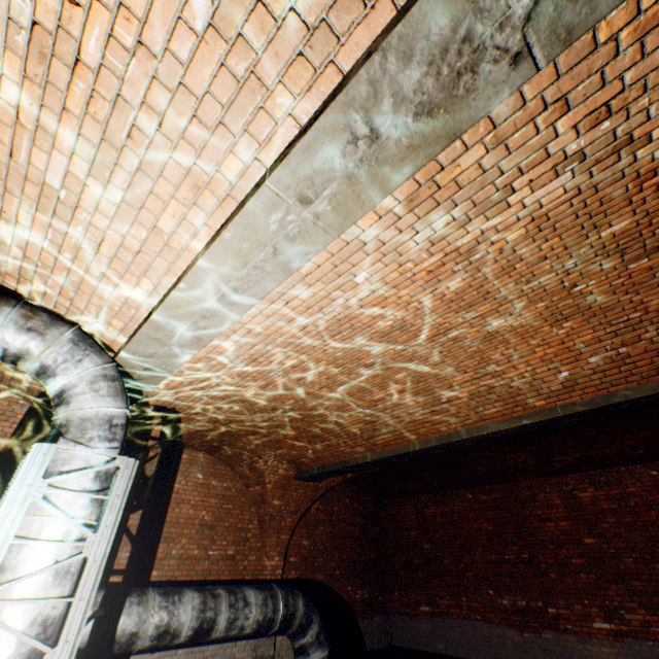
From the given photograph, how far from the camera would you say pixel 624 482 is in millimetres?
7426

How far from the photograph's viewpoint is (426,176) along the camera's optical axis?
2.00 m

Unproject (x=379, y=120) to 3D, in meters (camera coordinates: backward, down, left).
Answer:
(-1.59, -1.00, -0.24)

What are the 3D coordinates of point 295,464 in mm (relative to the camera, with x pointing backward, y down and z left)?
(-7910, 3251, 828)

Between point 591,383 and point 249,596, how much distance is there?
576 cm

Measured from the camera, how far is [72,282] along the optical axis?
2934mm

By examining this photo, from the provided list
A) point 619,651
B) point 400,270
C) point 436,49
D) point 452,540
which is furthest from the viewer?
point 452,540

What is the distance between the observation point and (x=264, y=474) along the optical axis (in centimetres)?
779

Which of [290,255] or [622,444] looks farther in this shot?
[622,444]

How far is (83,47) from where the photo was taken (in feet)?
5.44

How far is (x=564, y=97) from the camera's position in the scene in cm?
169

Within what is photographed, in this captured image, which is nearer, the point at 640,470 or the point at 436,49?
the point at 436,49

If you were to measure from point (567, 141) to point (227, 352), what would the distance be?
3.45m

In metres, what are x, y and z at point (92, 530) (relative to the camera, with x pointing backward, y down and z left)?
(-2.80, 1.71, 2.02)

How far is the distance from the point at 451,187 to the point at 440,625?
11.4 metres

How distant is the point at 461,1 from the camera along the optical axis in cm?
125

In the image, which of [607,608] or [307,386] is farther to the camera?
[607,608]

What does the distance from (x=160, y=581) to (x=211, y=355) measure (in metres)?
5.66

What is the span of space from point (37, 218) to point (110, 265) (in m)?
0.55

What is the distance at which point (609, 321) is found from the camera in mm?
3566

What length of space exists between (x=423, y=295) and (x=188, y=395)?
3.68 m

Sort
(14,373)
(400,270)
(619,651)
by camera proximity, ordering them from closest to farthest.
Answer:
1. (400,270)
2. (14,373)
3. (619,651)

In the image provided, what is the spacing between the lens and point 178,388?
15.0 feet
